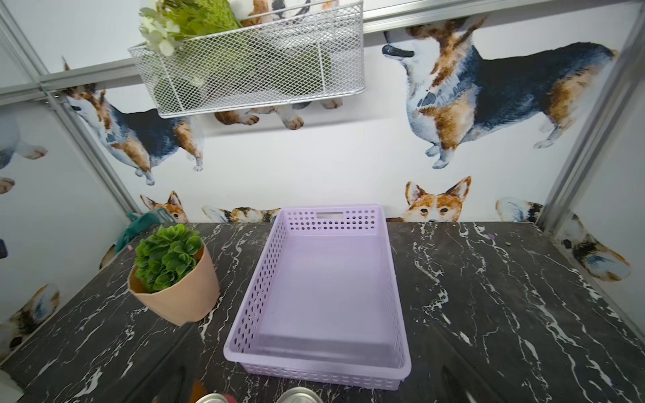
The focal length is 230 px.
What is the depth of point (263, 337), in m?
0.415
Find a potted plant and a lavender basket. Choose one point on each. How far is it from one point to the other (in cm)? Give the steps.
Potted plant: pixel (173, 281), depth ≈ 40.6 cm
Lavender basket: pixel (319, 328), depth ≈ 41.1 cm
Offset across the image ≈ 27.5 cm
Depth offset = 41.1 - 40.6 = 0.5 cm
Straight-line distance = √(offset across the image² + depth offset²) = √(27.5² + 0.5²) = 27.5 cm
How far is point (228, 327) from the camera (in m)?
0.441
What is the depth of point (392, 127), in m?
0.505
